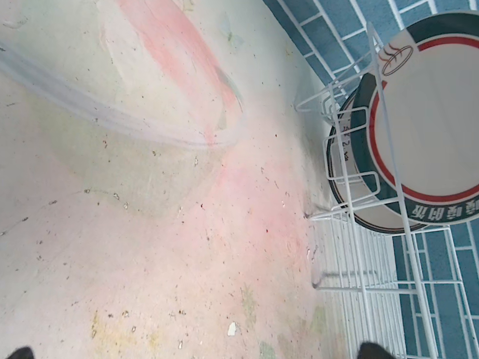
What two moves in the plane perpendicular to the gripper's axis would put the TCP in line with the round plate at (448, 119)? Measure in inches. right: 10.1 in / down: 0.9 in
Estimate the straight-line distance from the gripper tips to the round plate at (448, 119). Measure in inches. 14.2 in
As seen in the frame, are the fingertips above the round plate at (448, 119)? no
